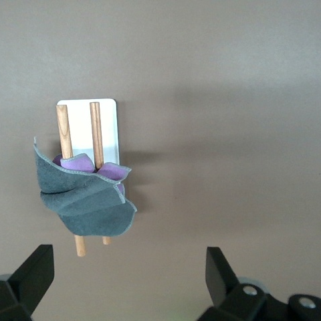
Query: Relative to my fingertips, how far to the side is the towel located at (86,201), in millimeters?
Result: 78mm left
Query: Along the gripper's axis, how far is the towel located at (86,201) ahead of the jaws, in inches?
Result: approximately 8.4in
